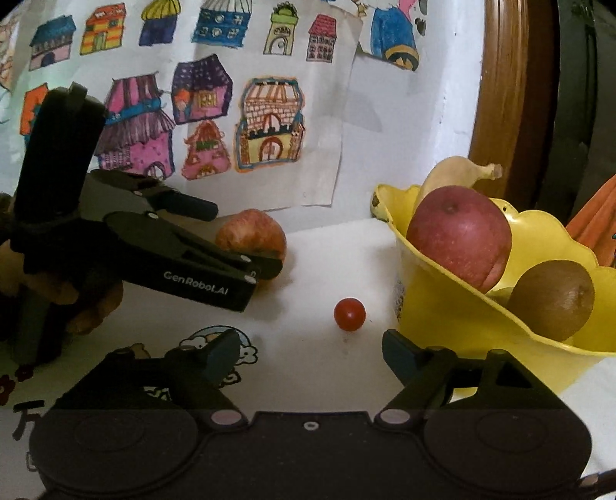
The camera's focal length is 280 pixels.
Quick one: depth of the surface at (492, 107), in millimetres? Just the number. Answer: 335
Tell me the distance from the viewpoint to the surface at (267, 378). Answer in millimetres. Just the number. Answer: 174
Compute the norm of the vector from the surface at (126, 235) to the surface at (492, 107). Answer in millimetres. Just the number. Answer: 490
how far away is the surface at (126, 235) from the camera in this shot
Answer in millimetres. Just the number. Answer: 115
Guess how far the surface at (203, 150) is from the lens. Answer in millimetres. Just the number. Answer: 243
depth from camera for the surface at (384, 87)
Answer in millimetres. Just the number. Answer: 330
